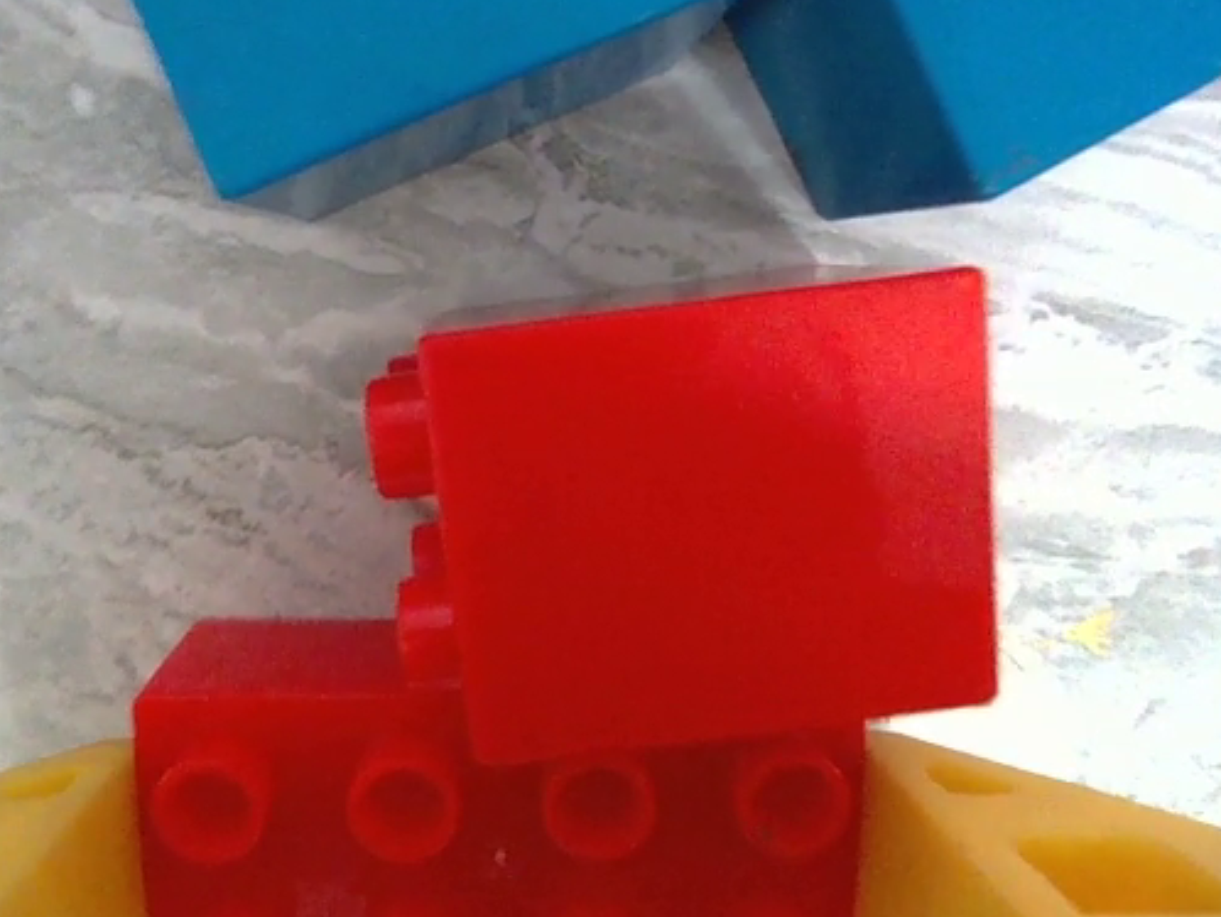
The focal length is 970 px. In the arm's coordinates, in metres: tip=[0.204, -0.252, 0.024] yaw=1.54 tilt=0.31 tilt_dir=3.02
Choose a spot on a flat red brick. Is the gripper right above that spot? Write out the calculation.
Flat red brick: pixel (494, 825)
Going straight down, the gripper lands at: (493, 792)
Gap right in the picture ≈ -0.001 m
Gap up in the picture ≈ 0.003 m
Picture right, in the arm's axes = (cos(yaw), sin(yaw)) = (cos(1.54), sin(1.54)) = (0.031, 1.000)
Picture up, in the arm's axes = (-sin(yaw), cos(yaw)) = (-1.000, 0.031)
Move = gap right × picture right + gap up × picture up = -0.001 × (0.031, 1.000) + 0.003 × (-1.000, 0.031) = (-0.003, -0.001) m
Goal = tip + move = (0.204, -0.252) + (-0.003, -0.001) = (0.201, -0.253) m
Distance to move = √((-0.003)² + (-0.001)²) = 0.003 m
Lined up (within 0.02 m)? 0.003 < 0.02, so yes
